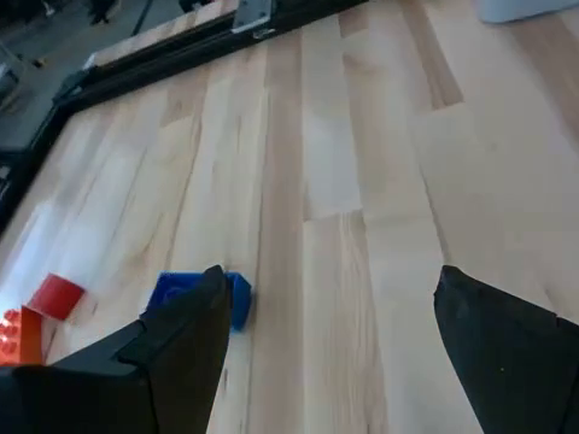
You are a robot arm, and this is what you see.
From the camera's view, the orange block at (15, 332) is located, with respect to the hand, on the left.
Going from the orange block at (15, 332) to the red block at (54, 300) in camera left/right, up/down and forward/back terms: 2 cm to the right, 2 cm up and 1 cm forward.
